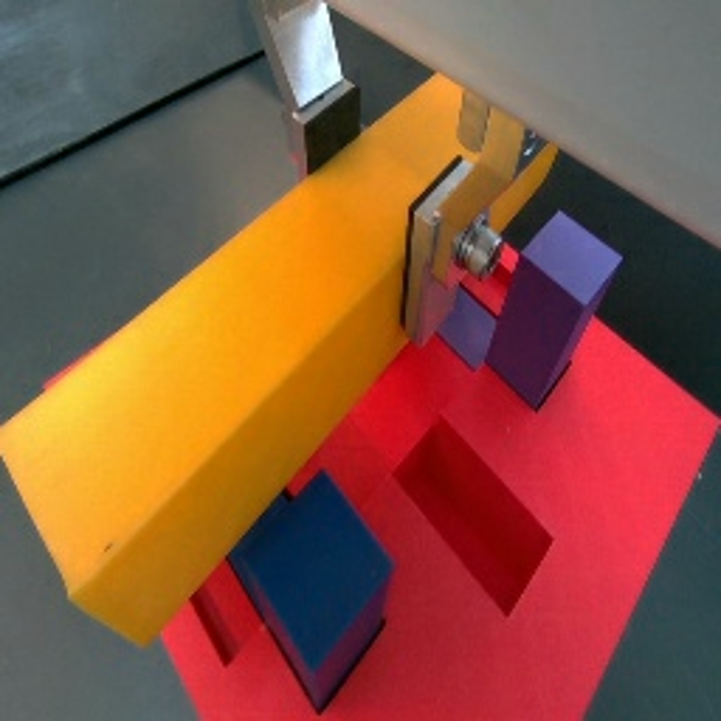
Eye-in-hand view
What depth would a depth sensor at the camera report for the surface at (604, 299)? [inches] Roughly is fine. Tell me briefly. It's roughly 11 inches from the lens.
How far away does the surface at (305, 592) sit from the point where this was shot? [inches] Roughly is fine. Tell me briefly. Depth: 5 inches.
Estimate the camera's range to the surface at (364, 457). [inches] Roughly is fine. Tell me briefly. It's roughly 8 inches from the lens.
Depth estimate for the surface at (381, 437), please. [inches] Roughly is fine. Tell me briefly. 8 inches.
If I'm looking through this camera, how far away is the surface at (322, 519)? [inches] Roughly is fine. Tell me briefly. I'd estimate 5 inches.
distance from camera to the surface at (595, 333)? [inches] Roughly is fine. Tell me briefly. 9 inches or so.
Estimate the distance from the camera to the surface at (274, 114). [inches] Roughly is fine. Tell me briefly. I'd say 16 inches.
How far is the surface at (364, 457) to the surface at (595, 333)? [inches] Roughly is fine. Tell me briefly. Around 5 inches.
